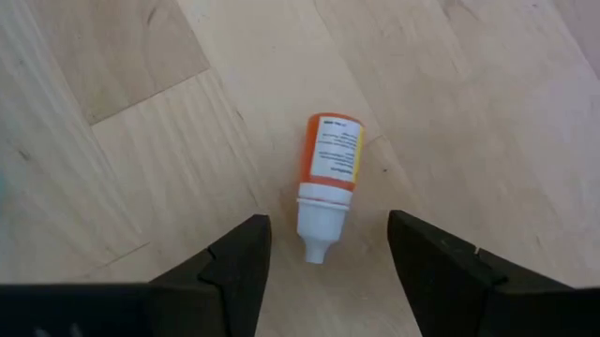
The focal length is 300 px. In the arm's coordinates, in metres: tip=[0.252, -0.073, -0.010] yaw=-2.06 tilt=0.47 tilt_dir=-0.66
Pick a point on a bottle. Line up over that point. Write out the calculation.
Bottle: at (334, 130)
Spot straight below the gripper: (330, 221)
Offset right in the image ≈ -0.001 m
Offset up in the image ≈ 0.030 m
Image right, in the arm's axes = (cos(yaw), sin(yaw)) = (cos(-2.06), sin(-2.06)) = (-0.470, -0.883)
Image up, in the arm's axes = (-sin(yaw), cos(yaw)) = (0.883, -0.470)
Move = offset right × image right + offset up × image up = -0.001 × (-0.470, -0.883) + 0.030 × (0.883, -0.470) = (0.027, -0.013) m
Goal = tip + move = (0.252, -0.073) + (0.027, -0.013) = (0.279, -0.086) m
Length of the move = √(0.027² + (-0.013)²) = 0.030 m
Lined up already (within 0.02 m)? 0.030 ≥ 0.02, so no
